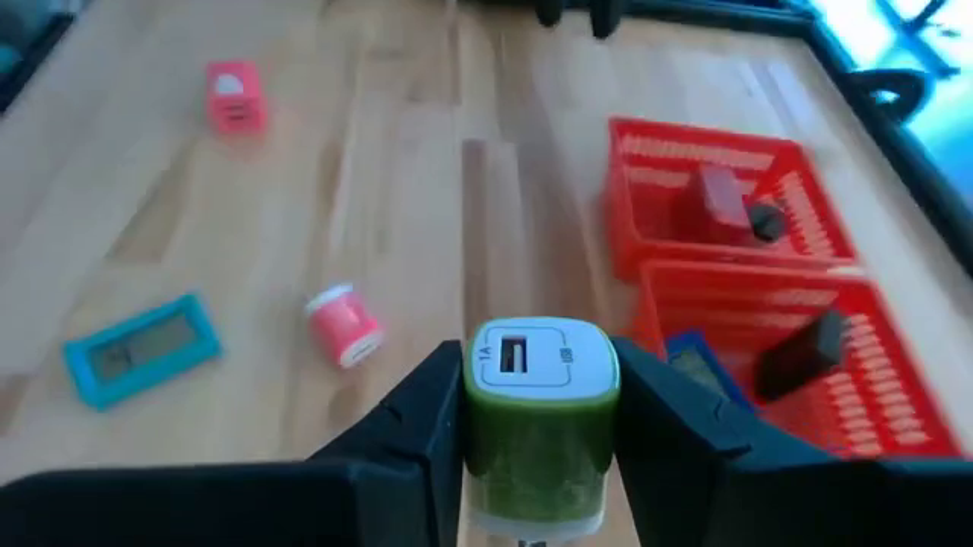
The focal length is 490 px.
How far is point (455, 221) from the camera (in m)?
0.349
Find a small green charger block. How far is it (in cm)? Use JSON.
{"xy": [541, 359], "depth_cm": 9.2}
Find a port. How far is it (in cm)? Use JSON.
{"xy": [511, 342], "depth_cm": 9.7}
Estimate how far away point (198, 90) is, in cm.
38.4
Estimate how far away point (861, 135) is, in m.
0.486
